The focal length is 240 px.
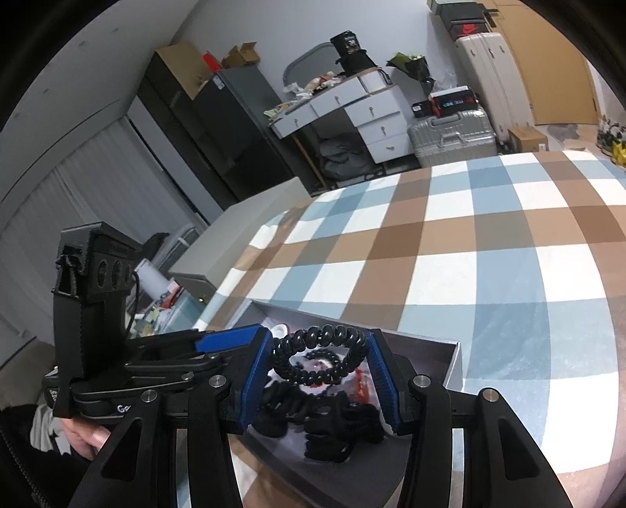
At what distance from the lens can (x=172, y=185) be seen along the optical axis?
2.631m

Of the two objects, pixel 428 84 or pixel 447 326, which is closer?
pixel 447 326

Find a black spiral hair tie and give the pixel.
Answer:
[321,356]

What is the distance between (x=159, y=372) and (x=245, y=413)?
74mm

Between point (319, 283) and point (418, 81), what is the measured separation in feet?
5.855

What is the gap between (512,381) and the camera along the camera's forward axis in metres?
0.104

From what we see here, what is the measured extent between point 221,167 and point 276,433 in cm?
255.9

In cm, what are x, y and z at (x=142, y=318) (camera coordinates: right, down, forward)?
(-81.8, 21.5, 87.6)

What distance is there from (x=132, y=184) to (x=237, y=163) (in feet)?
5.747

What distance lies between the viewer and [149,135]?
2.108 metres

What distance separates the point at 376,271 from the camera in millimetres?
253

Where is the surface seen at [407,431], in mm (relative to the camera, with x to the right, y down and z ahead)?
(29, 53, 63)

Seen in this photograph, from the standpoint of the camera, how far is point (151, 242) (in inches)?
76.06

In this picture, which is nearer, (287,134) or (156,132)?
(287,134)

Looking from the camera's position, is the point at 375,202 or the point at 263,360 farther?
the point at 375,202

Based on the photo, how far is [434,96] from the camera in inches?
33.52

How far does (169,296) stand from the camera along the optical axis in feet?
3.061

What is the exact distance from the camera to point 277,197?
549mm
